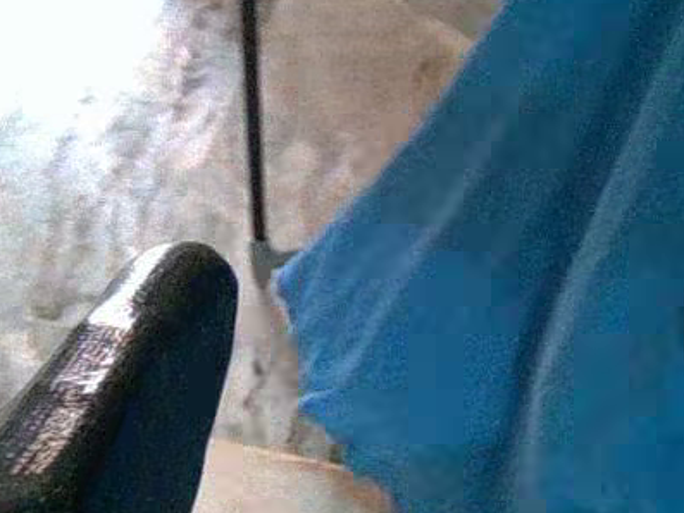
**Question:** From this vantage point, how far off is the surface at 81,200?
A. 88.4 cm
B. 45.2 cm
**Answer:** A.

**Question:** From this vantage point, how far off is the surface at 133,107?
A. 97.8 cm
B. 224.5 cm
C. 148.2 cm
**Answer:** A.

**Question:** From this vantage point, how far off is the surface at 286,381?
A. 78.0 cm
B. 359.6 cm
C. 216.0 cm
D. 129.8 cm
**Answer:** A.

**Question:** From this vantage point, how far off is the surface at 123,443?
A. 10.5 cm
B. 6.5 cm
C. 16.8 cm
D. 4.1 cm
**Answer:** B.

